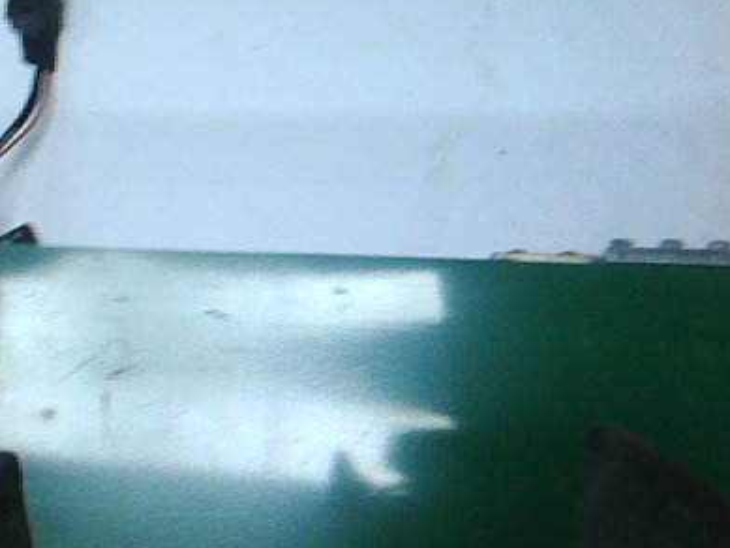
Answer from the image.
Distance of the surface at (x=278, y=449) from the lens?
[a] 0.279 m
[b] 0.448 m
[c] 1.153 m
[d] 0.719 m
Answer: a
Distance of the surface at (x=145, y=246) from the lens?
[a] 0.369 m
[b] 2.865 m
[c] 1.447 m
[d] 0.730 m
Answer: a
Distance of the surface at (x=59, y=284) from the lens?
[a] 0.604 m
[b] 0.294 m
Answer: b
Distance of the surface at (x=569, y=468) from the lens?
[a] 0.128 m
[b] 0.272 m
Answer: b
